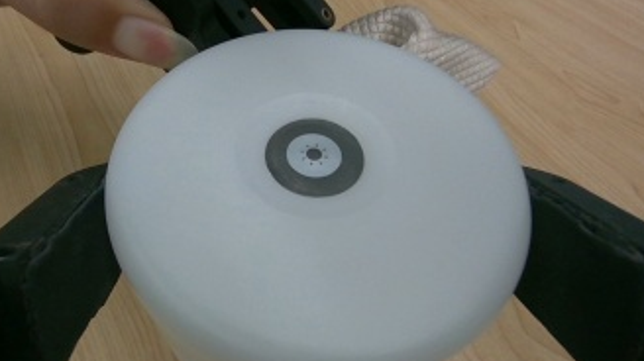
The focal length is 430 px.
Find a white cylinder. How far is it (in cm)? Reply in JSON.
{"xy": [322, 273], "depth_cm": 5.9}
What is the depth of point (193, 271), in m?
0.060
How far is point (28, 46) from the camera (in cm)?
29.6
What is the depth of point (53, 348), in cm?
6.5
